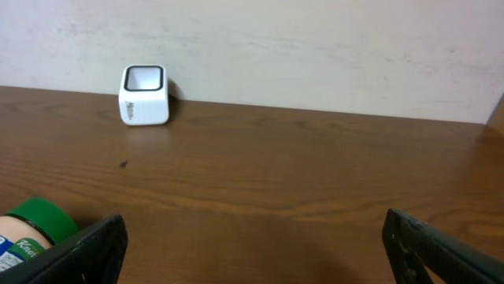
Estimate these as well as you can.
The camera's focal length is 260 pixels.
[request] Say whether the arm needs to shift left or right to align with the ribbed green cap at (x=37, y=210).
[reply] Left
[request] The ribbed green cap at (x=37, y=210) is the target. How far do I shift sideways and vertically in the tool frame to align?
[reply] Left 18.8 centimetres; down 7.7 centimetres
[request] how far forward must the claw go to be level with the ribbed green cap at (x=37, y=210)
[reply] 10.4 centimetres
